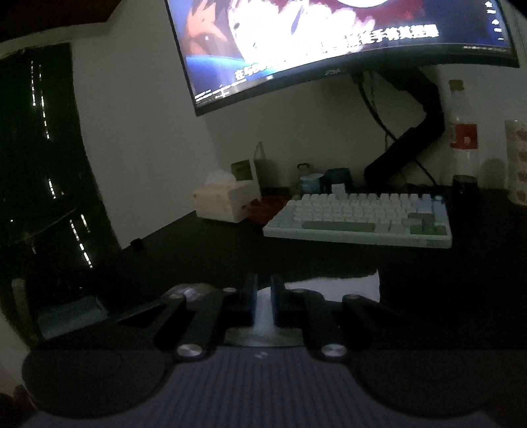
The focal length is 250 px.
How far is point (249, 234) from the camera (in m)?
0.46
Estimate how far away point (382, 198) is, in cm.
39.3
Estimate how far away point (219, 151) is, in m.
0.81
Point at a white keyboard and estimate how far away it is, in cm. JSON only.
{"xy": [401, 220], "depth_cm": 32.2}
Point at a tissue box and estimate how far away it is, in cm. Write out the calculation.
Pixel: (224, 202)
Edges: (225, 184), (228, 221)
Size in the image = √((228 − 225)² + (221 − 184)²) = 37 px
True size ≈ 8.1 cm
Depth = focal length × true size / size in the image = 250 × 8.1 / 37 = 54.7 cm
